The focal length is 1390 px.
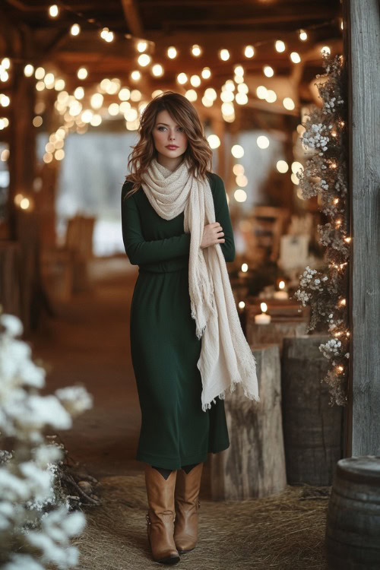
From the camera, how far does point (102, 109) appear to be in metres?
20.7

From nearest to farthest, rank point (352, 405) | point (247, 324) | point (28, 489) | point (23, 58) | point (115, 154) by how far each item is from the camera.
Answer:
1. point (28, 489)
2. point (352, 405)
3. point (247, 324)
4. point (23, 58)
5. point (115, 154)

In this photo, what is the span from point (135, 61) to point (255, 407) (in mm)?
8599

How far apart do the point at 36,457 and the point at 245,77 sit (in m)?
12.1

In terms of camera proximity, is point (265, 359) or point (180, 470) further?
point (265, 359)

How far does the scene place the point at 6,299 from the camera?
13483 mm

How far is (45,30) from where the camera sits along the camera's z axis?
14.0 m

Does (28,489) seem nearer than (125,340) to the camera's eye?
Yes

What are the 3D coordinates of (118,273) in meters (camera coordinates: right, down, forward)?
(-1.44, -0.24, 28.07)

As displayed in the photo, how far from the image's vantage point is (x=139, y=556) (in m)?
5.12

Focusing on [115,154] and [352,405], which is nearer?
[352,405]

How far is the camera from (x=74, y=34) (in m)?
11.1

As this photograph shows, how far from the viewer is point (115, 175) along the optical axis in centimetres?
3762

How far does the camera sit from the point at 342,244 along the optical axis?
5105 mm

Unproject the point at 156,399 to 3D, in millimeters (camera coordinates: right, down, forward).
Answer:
(-120, 417, 5059)

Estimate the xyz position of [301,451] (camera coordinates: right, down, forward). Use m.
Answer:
(0.53, 0.79, 6.61)

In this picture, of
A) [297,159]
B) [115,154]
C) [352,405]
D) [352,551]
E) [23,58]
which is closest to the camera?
[352,551]

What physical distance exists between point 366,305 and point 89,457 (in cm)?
292

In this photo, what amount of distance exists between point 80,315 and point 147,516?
41.0 ft

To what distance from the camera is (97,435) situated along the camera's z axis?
827 cm

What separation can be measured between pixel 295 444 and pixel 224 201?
5.57 feet

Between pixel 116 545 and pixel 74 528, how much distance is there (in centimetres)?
254

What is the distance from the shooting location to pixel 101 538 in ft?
17.7
